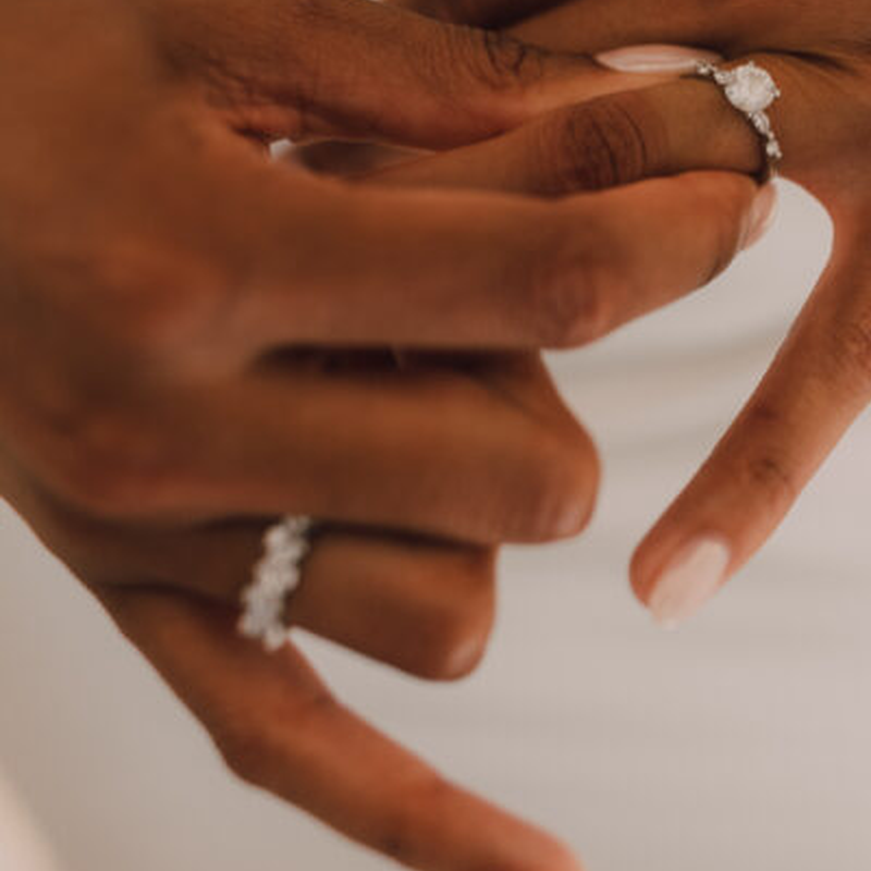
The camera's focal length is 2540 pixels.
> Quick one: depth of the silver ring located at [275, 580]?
Roughly 0.311 meters.
